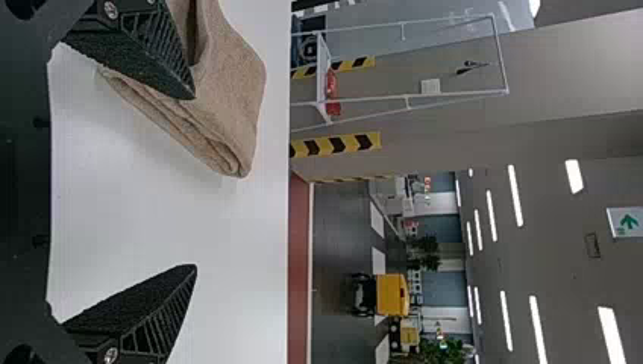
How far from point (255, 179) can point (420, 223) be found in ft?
46.091

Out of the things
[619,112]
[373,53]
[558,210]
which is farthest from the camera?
[558,210]

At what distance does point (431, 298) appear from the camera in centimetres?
1290.1

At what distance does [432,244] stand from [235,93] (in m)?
14.162

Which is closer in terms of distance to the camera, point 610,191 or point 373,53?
point 373,53

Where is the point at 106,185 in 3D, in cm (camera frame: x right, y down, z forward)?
(-18.8, 0.4, 28.0)

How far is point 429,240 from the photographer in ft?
44.710

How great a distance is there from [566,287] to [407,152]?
11.071ft

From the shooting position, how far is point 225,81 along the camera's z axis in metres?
0.386

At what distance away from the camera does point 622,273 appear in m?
2.922

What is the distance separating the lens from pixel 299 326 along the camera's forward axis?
8.976ft

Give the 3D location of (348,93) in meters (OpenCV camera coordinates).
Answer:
(0.161, -0.650, 2.451)

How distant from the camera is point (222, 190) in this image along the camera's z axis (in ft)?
1.408

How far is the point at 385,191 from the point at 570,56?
16.556 feet

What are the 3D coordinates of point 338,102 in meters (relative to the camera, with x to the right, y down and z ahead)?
(0.086, -0.536, 2.259)

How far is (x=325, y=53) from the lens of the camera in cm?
227.9

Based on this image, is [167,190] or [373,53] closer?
[167,190]

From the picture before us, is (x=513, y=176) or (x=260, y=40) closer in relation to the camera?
(x=260, y=40)

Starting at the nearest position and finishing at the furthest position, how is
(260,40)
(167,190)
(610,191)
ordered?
1. (167,190)
2. (260,40)
3. (610,191)

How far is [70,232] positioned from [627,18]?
9.490 feet

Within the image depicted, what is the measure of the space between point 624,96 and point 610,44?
0.362 m

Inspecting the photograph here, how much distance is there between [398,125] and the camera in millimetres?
2256

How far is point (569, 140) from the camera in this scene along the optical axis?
222.5cm
